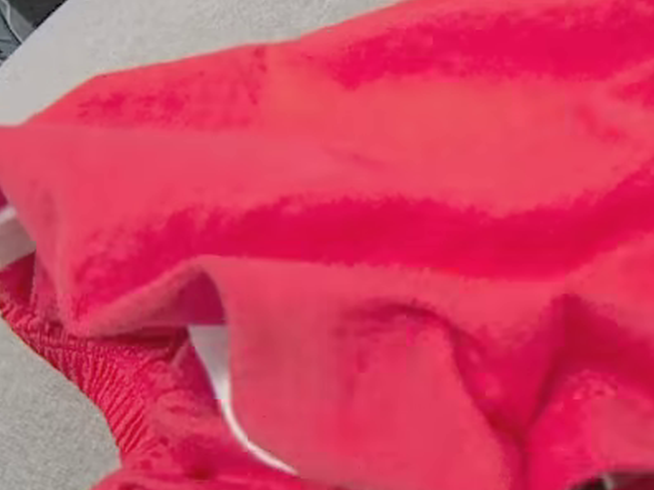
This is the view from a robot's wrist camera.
The camera is separated from the surface at (464, 195) by 160 mm.
Seen from the camera, the surface at (534, 149) lies at a depth of 166 mm.
The range from the camera to the surface at (580, 126) is 166 mm.
The distance from the camera to the surface at (103, 245) is 176 mm.
The surface at (507, 149) appears at a camera distance of 168 mm.
The surface at (430, 233) is at a depth of 159 mm.
The estimated depth of the surface at (279, 342) from the camera is 143 mm.
